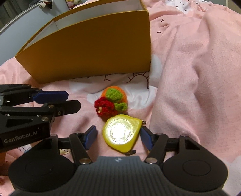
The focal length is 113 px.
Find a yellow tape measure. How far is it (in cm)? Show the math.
Pixel: (122, 132)
Edge pixels: (112, 148), (128, 115)
Apparent size = sqrt((128 - 112)**2 + (148 - 115)**2) = 37 px
Real size ~ 4.7 cm
Depth = focal length * real size / apparent size = 113 * 4.7 / 37 = 14.4 cm
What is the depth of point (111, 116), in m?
0.167
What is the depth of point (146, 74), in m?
0.204
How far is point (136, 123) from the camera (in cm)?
13.8
